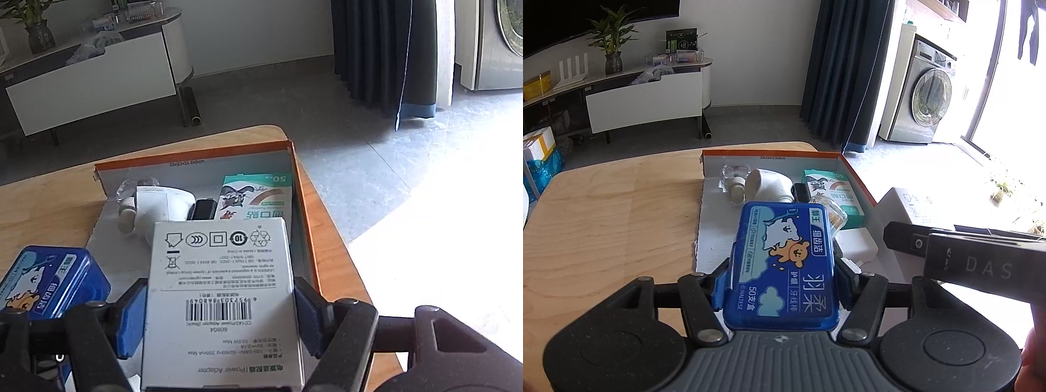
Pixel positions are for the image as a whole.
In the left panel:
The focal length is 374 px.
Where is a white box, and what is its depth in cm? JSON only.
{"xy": [224, 297], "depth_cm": 11.5}
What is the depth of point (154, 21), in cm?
118.0
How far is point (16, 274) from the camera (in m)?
0.212
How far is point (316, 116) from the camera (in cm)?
131.7
